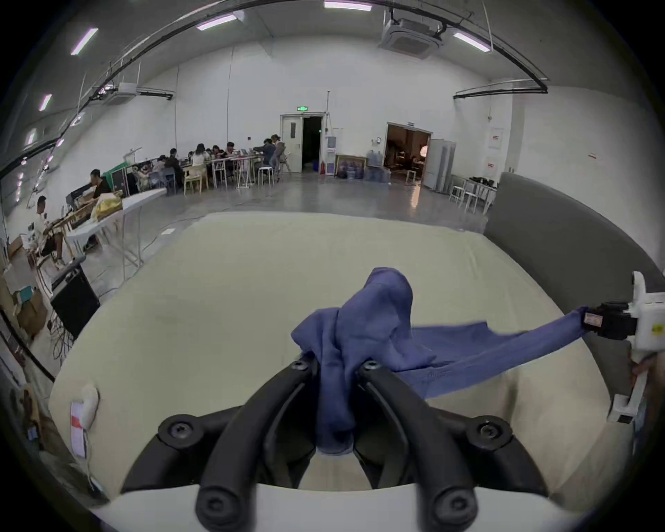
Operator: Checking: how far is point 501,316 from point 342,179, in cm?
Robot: ~603.8cm
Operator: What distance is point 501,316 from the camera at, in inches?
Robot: It's 20.4in away.
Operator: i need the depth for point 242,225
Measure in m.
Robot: The depth is 0.992m.
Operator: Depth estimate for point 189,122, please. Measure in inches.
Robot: Somewhere near 186.0in.
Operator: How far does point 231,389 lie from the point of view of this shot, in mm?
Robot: Approximately 316mm.
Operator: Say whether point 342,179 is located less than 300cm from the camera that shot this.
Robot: no
